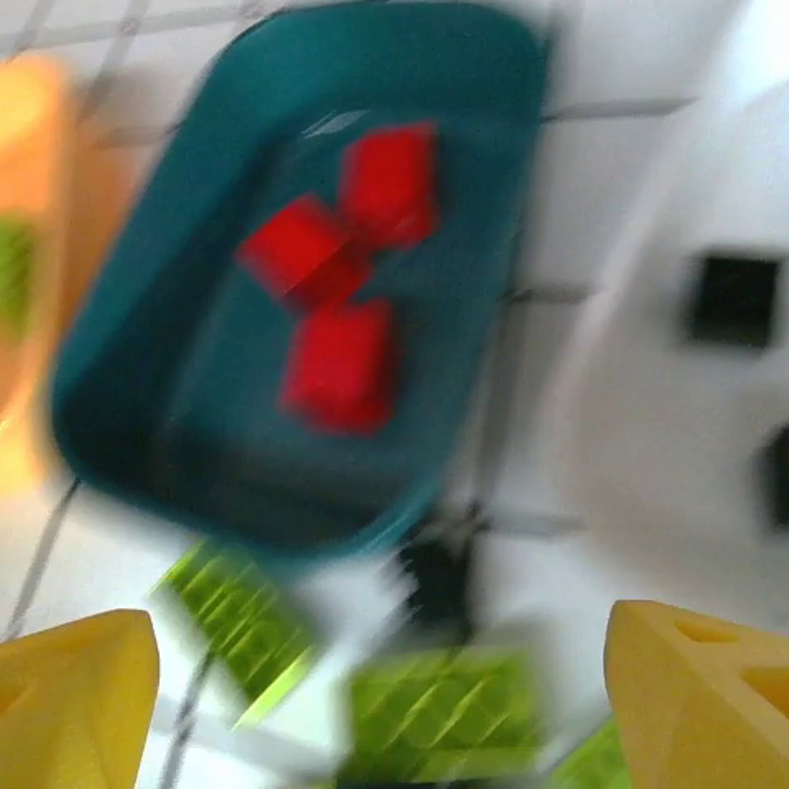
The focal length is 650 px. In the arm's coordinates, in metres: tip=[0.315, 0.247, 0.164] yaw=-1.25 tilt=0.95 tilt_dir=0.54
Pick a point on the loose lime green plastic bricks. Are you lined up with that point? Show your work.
Loose lime green plastic bricks: pixel (438, 717)
Going straight down, the gripper lands at: (502, 681)
Offset right in the picture ≈ -0.022 m
Offset up in the picture ≈ -0.010 m
Picture right, in the arm's axes = (cos(yaw), sin(yaw)) = (cos(-1.25), sin(-1.25)) = (0.315, -0.949)
Picture up, in the arm's axes = (-sin(yaw), cos(yaw)) = (0.949, 0.315)
Move = offset right * picture right + offset up * picture up = -0.022 * (0.315, -0.949) + (-0.010) * (0.949, 0.315) = (-0.016, 0.018) m
Goal = tip + move = (0.315, 0.247) + (-0.016, 0.018) = (0.299, 0.265) m
Length of the move = sqrt((-0.016)^2 + 0.018^2) = 0.024 m
Lined up (within 0.02 m)? 0.024 >= 0.02, so no
